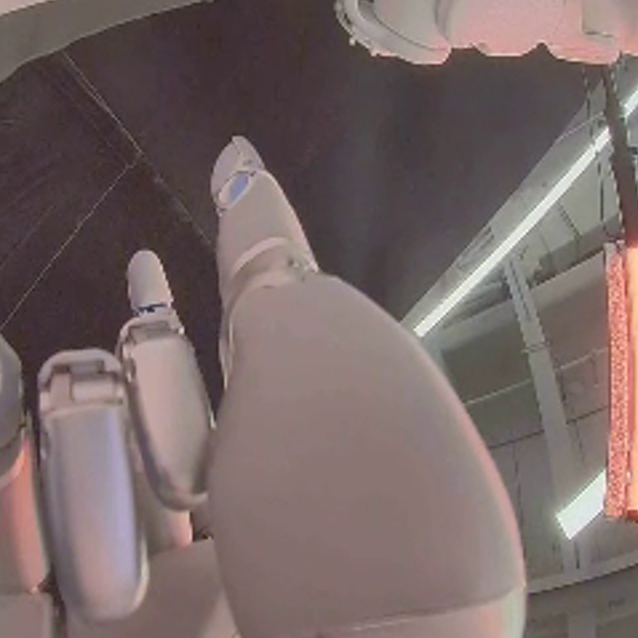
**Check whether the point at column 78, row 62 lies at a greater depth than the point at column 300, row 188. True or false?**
False

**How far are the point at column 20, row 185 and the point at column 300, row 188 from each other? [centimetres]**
It's about 81.6 cm.

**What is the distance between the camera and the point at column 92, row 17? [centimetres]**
About 29.9 cm from the camera.

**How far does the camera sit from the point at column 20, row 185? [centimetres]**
The camera is 56.2 cm from the point at column 20, row 185.

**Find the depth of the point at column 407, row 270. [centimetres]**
It's about 141.7 cm away.

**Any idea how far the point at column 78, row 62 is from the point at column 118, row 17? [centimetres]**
It's about 50.4 cm.

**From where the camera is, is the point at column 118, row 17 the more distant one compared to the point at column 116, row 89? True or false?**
False

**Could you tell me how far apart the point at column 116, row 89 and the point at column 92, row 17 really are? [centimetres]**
Roughly 56.0 cm.

